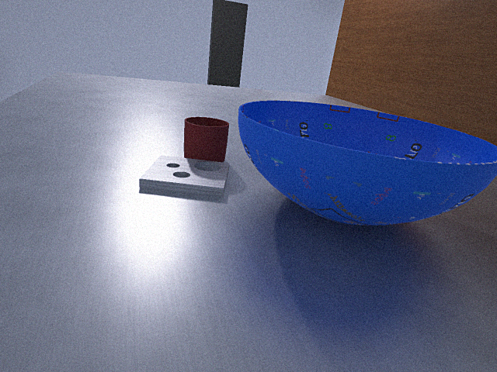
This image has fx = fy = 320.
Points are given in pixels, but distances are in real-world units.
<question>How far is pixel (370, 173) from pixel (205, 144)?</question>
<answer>Roughly 23.7 cm</answer>
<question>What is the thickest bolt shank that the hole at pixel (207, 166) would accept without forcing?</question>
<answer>Roughly 3.2 cm</answer>
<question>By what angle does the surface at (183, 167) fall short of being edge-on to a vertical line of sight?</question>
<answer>Roughly 89°</answer>
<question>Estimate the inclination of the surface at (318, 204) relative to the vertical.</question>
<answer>Roughly 47°</answer>
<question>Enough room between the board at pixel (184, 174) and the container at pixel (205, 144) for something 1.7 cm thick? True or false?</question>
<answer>False</answer>
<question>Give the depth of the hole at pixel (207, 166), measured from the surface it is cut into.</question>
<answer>Roughly 0.7 cm</answer>
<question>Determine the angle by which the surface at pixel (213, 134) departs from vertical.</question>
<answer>Roughly 0°</answer>
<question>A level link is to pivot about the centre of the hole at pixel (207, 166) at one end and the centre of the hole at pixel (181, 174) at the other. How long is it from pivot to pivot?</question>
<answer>Roughly 4.3 cm</answer>
